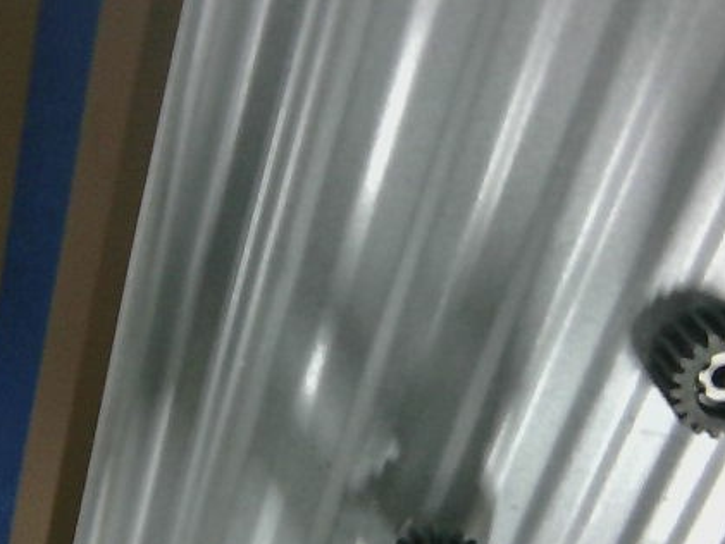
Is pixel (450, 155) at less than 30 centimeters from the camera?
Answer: Yes.
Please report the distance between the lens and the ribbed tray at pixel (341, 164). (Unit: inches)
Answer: It's roughly 5.5 inches from the lens.
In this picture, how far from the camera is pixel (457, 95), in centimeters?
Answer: Roughly 13.5 centimeters.
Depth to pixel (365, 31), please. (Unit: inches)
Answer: That's 5.2 inches.
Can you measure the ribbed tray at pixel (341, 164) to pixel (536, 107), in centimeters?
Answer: approx 3.4 centimeters
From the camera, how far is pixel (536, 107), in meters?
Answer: Pixel (536, 107) sits about 0.135 meters away.
